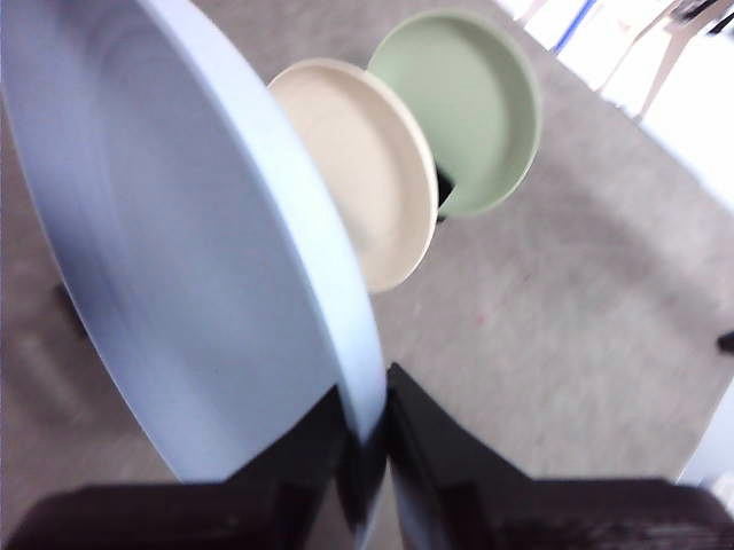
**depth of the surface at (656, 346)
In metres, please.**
0.591

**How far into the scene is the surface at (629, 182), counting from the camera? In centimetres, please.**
70.9

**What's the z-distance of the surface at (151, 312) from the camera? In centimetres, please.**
22.2

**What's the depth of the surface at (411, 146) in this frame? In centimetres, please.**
37.8

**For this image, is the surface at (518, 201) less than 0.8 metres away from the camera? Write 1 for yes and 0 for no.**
1

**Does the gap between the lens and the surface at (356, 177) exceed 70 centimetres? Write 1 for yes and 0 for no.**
0

